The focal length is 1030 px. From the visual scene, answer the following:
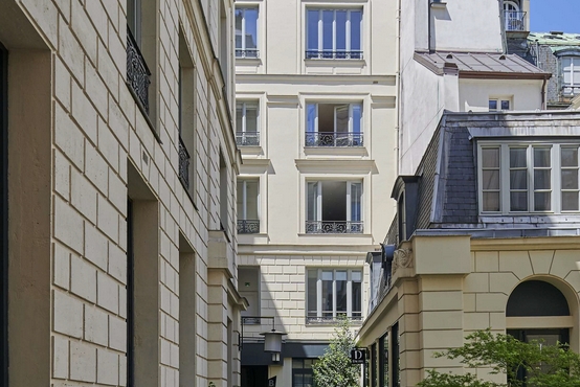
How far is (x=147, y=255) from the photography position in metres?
12.5

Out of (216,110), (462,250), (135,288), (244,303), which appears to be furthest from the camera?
(244,303)

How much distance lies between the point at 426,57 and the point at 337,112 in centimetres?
474

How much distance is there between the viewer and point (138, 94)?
1174cm

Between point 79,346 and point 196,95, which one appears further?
point 196,95

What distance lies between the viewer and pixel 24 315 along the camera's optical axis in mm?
7147

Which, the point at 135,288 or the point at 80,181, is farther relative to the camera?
the point at 135,288

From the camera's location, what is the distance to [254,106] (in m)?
39.1

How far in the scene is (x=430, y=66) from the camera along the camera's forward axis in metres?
34.7

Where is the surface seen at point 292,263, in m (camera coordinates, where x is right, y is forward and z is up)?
(0.10, 37.71, -2.54)

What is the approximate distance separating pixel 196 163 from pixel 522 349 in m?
6.63

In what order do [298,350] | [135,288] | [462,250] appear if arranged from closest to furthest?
[135,288] → [462,250] → [298,350]

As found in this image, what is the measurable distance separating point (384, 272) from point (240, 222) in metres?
14.5

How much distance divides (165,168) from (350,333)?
24.0m

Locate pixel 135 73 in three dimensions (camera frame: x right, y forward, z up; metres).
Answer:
(-1.76, 11.72, 1.36)

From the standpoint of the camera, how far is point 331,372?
35580 millimetres

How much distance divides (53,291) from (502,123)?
500 inches

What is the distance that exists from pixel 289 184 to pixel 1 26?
31412mm

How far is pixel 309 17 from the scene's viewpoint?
130 feet

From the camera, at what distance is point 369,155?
3858cm

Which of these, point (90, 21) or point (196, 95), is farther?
point (196, 95)

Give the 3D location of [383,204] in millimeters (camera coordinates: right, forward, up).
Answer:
(3471, 38172, -405)

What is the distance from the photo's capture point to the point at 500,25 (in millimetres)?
40962
